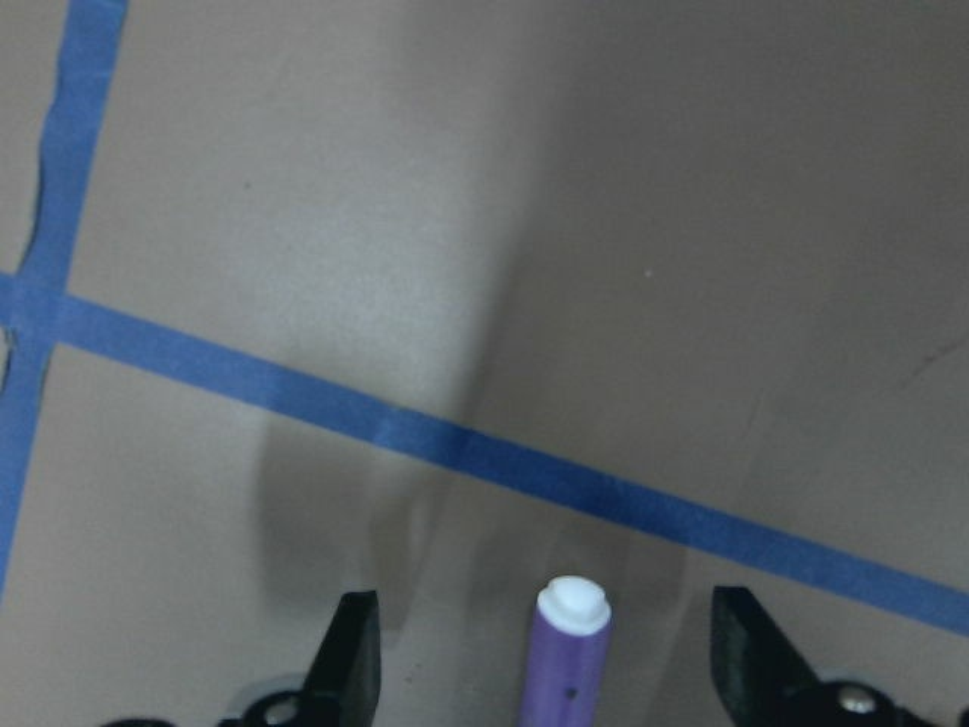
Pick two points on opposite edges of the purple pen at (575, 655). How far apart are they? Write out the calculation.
Actual span ≈ 1.5 cm
Edges: (530, 648), (603, 660)
Apparent span = √((603 − 530)² + (660 − 648)²) = 74 px
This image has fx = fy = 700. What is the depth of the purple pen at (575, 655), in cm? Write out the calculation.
Depth = focal length × actual span / apparent span = 700 × 1.5 / 74 = 14.2 cm
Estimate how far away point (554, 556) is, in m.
0.153
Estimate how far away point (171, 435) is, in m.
0.144
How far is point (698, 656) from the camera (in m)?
0.159
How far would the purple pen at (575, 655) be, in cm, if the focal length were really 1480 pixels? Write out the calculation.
Depth = focal length × actual span / apparent span = 1480 × 1.5 / 74 = 30.0 cm
